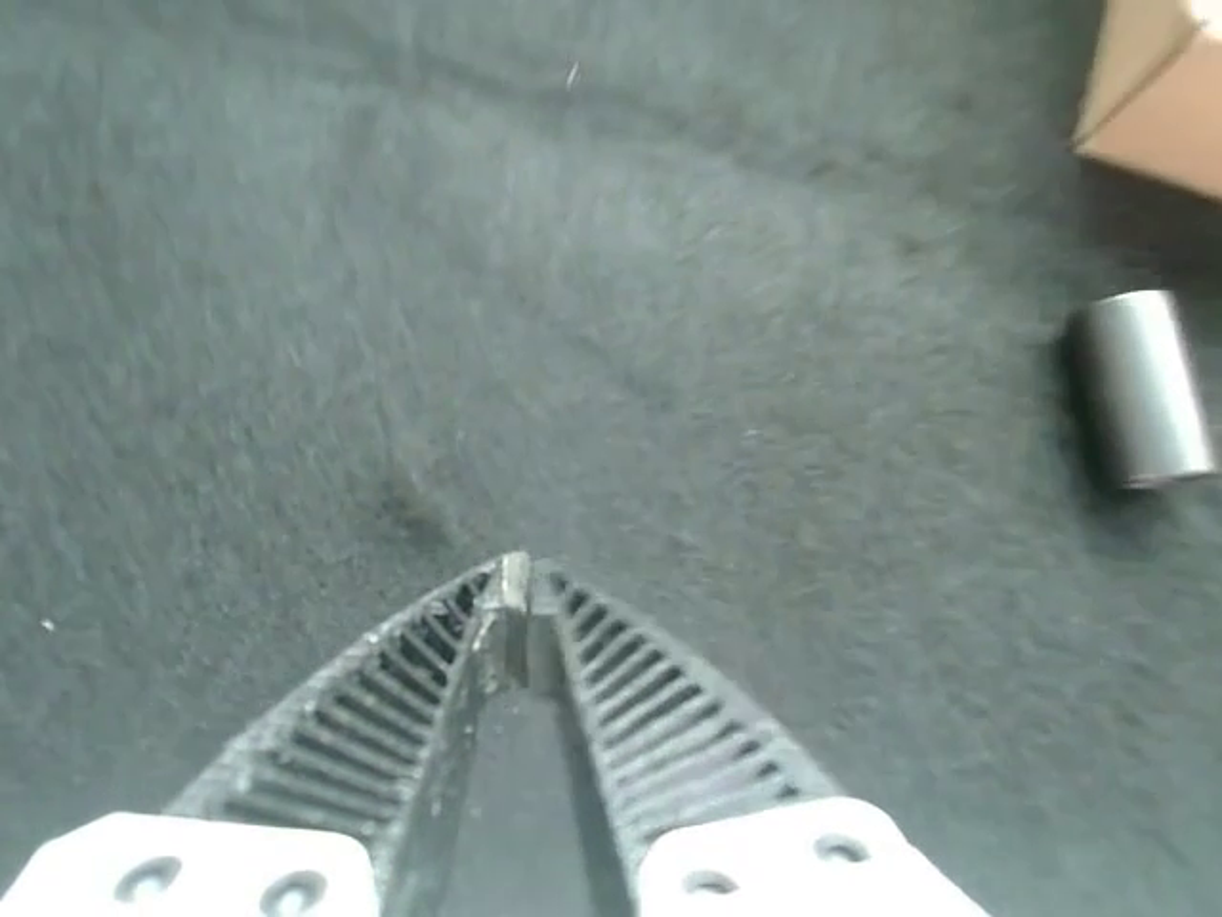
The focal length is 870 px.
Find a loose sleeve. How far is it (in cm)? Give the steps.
Pixel: (1144, 388)
Endpoints: (1111, 296), (1158, 485)
Apparent size = √((1158 − 1111)² + (485 − 296)²) = 195 px
Actual size ≈ 3.5 cm
Distance from the camera = focal length × actual size / apparent size = 870 × 3.5 / 195 = 15.6 cm
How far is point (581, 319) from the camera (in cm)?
16.1
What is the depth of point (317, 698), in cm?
9.2
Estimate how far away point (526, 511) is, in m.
0.153
